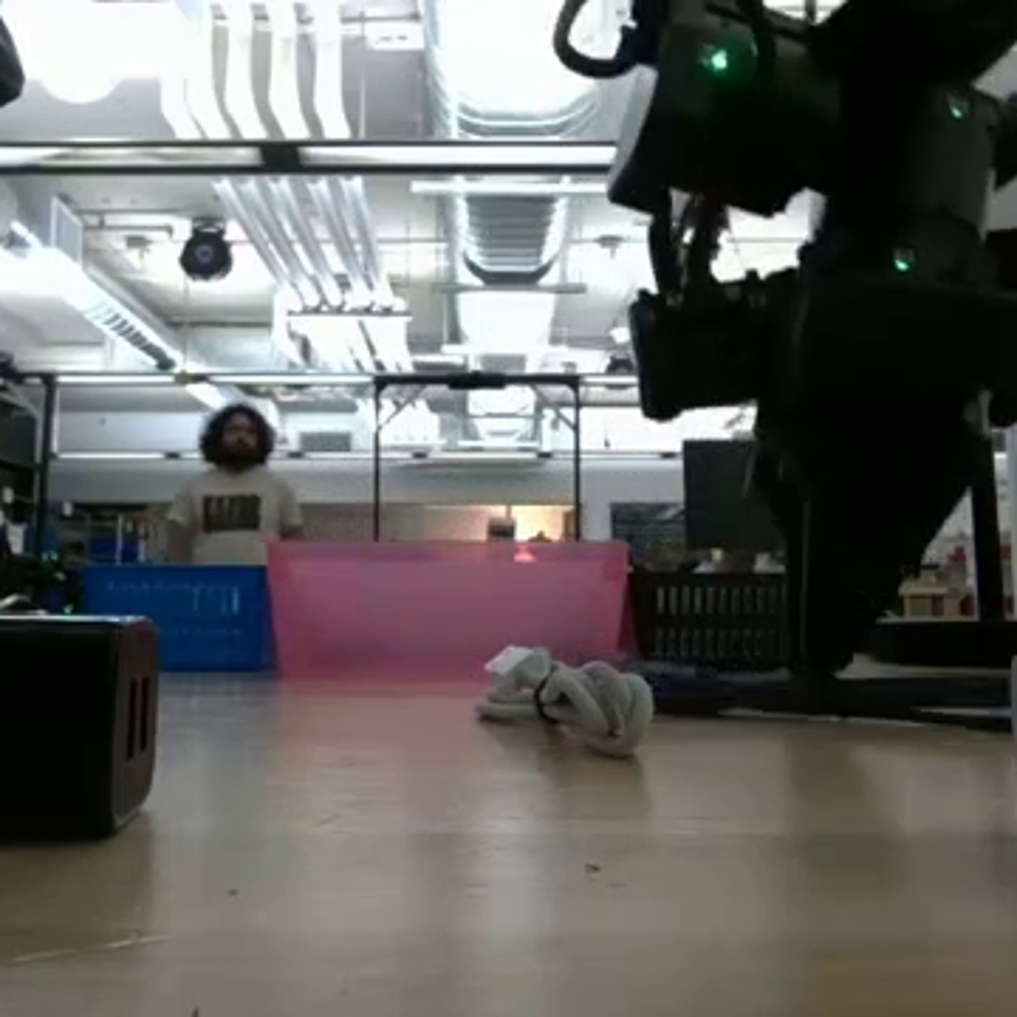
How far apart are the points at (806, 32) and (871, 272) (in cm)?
14.1
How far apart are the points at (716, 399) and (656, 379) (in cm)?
4.2
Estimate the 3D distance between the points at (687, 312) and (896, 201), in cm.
8.0
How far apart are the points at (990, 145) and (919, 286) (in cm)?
12.3
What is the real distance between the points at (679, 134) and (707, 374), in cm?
7.9
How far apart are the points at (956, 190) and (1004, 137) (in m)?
0.05
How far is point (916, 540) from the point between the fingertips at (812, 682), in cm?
5.8
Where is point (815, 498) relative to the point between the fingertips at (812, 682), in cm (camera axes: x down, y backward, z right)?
-5.9, 2.3, -0.7
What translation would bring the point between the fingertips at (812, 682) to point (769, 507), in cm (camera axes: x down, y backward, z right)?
-5.7, -3.8, -0.2
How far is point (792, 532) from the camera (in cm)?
33.1
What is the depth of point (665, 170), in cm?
31.5
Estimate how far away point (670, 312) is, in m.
0.29
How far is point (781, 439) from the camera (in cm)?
27.0
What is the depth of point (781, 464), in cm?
28.6
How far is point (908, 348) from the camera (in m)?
0.22
